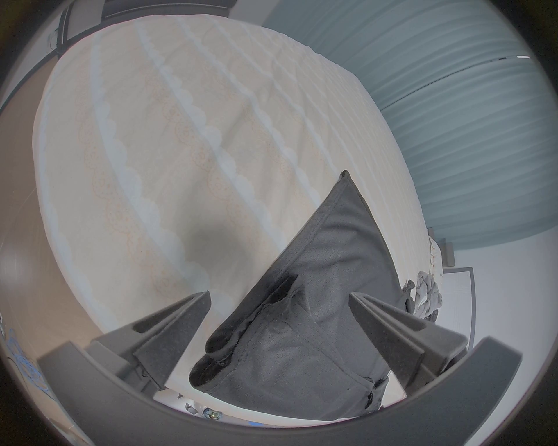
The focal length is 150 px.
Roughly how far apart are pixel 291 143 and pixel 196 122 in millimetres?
113

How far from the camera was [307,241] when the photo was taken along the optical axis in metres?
0.159

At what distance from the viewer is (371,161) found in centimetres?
34.1

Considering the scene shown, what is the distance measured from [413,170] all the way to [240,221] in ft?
5.256

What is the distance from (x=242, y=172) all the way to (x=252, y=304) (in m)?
0.117

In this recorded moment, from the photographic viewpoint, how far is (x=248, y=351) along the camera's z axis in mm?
95

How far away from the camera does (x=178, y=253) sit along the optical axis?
9.5cm

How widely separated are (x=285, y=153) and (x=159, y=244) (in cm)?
15.7

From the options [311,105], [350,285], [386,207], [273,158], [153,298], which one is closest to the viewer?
[153,298]

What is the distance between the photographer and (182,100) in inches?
4.21

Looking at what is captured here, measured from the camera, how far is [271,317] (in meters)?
0.117

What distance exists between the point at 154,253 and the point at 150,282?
0.021 m

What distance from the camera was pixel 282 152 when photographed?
0.166m

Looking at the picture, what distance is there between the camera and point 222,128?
12.7 cm

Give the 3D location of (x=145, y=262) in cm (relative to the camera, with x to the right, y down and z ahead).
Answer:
(-9.2, 2.7, 8.1)

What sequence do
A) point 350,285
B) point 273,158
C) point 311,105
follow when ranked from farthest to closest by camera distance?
point 311,105 → point 350,285 → point 273,158

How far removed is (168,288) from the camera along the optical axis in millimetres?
87

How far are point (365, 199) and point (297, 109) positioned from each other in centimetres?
20.4

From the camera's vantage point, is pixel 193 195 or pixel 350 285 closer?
pixel 193 195

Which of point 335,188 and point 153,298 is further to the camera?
point 335,188

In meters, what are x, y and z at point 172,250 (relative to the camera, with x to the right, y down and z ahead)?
(-0.075, 0.019, 0.093)

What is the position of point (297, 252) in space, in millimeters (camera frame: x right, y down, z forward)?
(19, 29, 149)

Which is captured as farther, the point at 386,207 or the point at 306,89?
the point at 386,207
